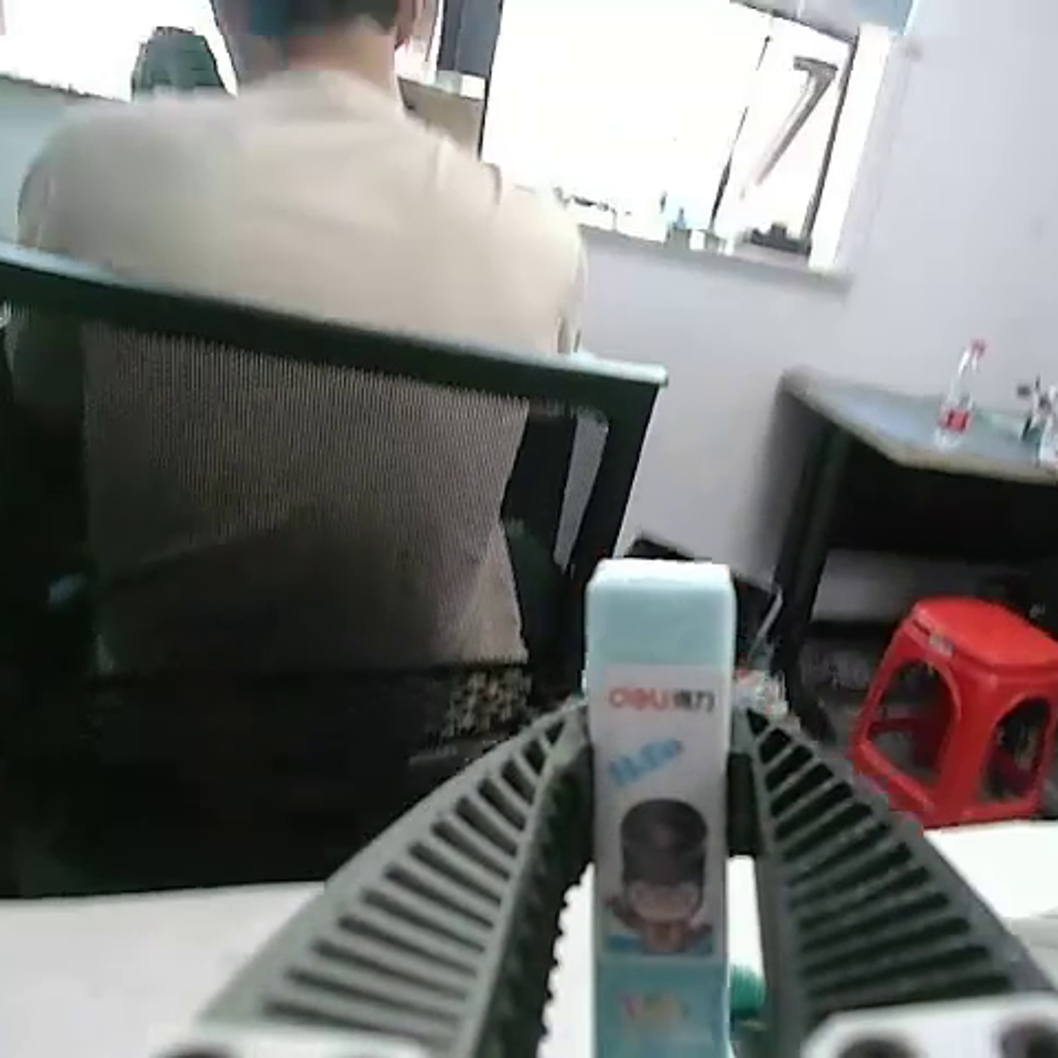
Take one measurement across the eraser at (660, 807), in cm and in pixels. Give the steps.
Real size ≈ 1.6 cm
Opposite edges: (594, 807), (726, 807)
Size in the image = 726 − 594 = 132 px
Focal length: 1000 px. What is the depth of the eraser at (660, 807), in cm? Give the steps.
Depth = focal length × real size ÷ size in the image = 1000 × 1.6 ÷ 132 = 12.1 cm
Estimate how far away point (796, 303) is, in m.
2.584
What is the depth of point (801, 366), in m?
2.640
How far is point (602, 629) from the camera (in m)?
0.123
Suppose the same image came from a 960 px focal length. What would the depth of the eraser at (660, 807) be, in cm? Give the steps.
Depth = focal length × real size ÷ size in the image = 960 × 1.6 ÷ 132 = 11.6 cm
